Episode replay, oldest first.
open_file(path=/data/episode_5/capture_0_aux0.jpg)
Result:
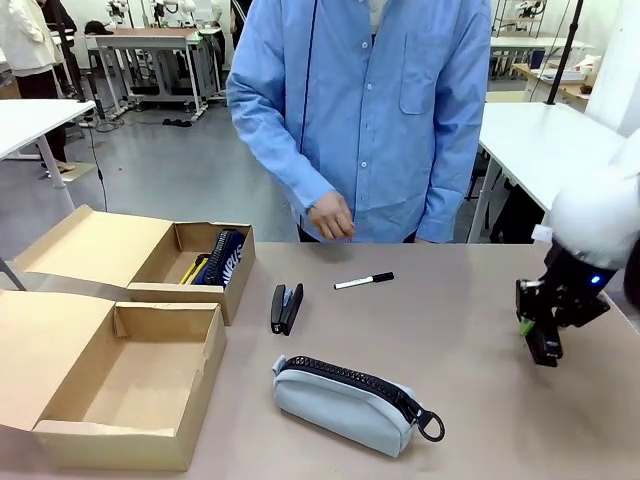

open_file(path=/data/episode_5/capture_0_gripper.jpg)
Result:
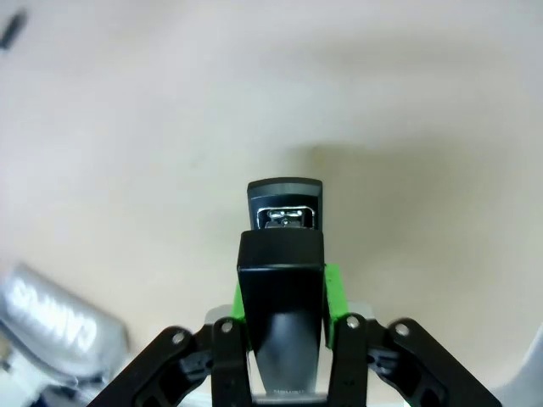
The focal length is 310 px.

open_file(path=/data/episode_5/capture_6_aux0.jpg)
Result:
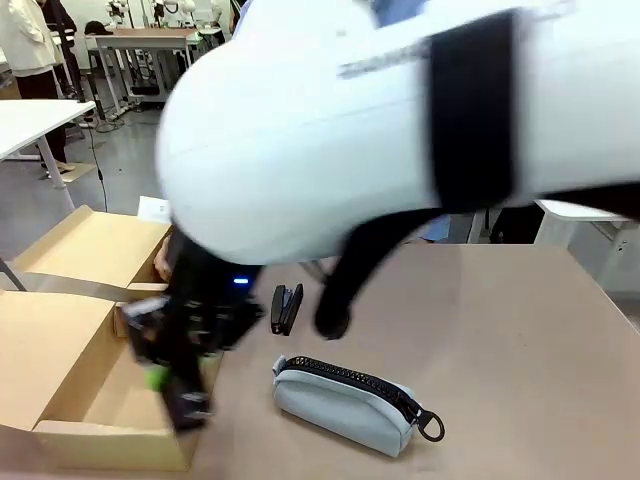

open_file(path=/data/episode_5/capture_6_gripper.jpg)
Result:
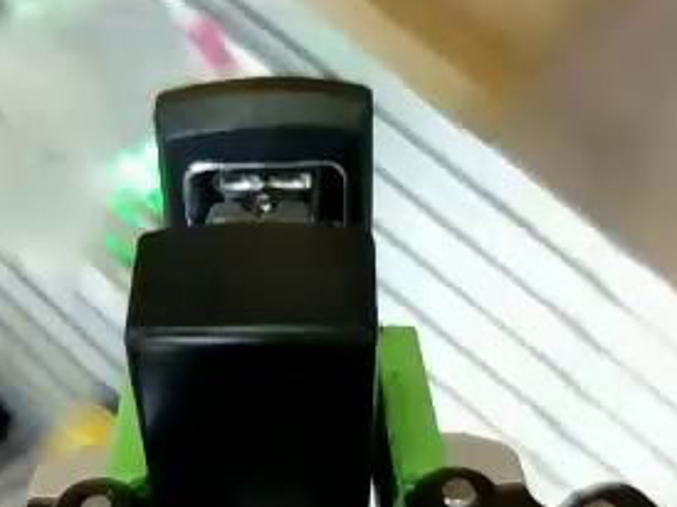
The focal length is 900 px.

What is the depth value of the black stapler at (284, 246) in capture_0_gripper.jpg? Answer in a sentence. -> The camera depth at the black stapler at (284, 246) in capture_0_gripper.jpg is 11.0 cm.
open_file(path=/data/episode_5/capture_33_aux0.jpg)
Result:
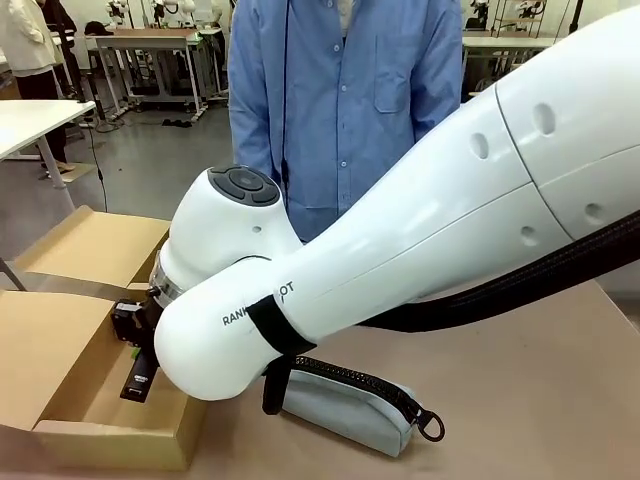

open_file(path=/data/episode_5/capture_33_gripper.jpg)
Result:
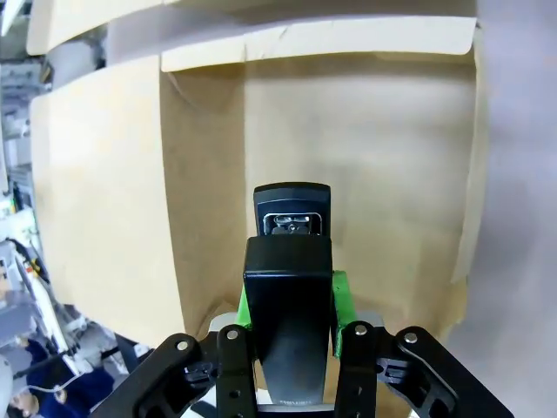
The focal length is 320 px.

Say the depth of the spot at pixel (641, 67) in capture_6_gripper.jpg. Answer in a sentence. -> The estimated depth of the spot at pixel (641, 67) in capture_6_gripper.jpg from the camera is 31.6 cm.
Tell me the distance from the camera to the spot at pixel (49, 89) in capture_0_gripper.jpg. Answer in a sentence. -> Measured from the camera, the spot at pixel (49, 89) in capture_0_gripper.jpg is 20.2 cm away.
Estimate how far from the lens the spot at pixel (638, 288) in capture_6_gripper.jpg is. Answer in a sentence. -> The spot at pixel (638, 288) in capture_6_gripper.jpg has a depth from the camera of 49.2 cm.
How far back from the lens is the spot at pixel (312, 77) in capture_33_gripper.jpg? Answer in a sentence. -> The spot at pixel (312, 77) in capture_33_gripper.jpg sits 21.5 cm from the camera.
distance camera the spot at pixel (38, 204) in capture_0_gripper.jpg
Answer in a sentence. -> Looking through the camera, the spot at pixel (38, 204) in capture_0_gripper.jpg is about 26.3 cm away.
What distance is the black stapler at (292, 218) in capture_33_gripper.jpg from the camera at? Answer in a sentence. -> Relative to the camera, the black stapler at (292, 218) in capture_33_gripper.jpg sits at a depth of 13.5 cm.
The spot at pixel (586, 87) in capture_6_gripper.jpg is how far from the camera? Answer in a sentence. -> As far as I can tell, the spot at pixel (586, 87) in capture_6_gripper.jpg is 32.8 cm from the camera.
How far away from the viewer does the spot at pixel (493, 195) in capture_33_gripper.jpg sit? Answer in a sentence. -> From where the picture was taken, the spot at pixel (493, 195) in capture_33_gripper.jpg is about 16.9 cm away.
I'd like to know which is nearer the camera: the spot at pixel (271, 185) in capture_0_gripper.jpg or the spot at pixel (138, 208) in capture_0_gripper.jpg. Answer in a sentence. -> The spot at pixel (271, 185) in capture_0_gripper.jpg and the spot at pixel (138, 208) in capture_0_gripper.jpg differ in depth, and the closer of them is the spot at pixel (271, 185) in capture_0_gripper.jpg.
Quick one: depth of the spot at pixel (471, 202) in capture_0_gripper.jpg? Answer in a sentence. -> In camera coordinates, the spot at pixel (471, 202) in capture_0_gripper.jpg has a depth of 17.9 cm.
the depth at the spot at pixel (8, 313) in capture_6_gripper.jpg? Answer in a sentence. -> The spot at pixel (8, 313) in capture_6_gripper.jpg has a depth from the camera of 70.9 cm.
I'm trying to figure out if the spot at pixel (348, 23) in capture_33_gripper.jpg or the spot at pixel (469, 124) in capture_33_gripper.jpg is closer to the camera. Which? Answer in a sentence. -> Checking the spot at pixel (348, 23) in capture_33_gripper.jpg against the spot at pixel (469, 124) in capture_33_gripper.jpg, the one with less depth is the spot at pixel (348, 23) in capture_33_gripper.jpg.
